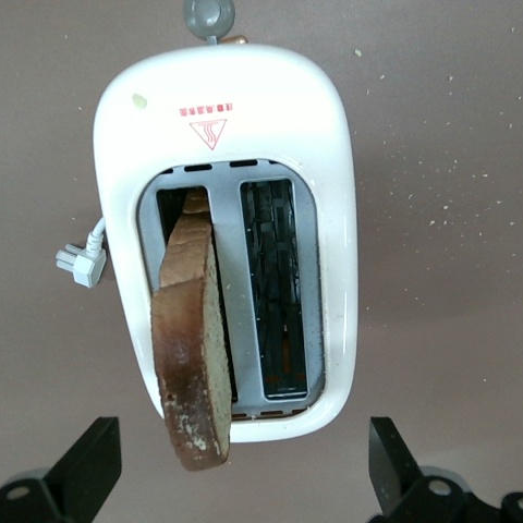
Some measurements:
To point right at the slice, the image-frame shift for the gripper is up.
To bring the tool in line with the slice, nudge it left.
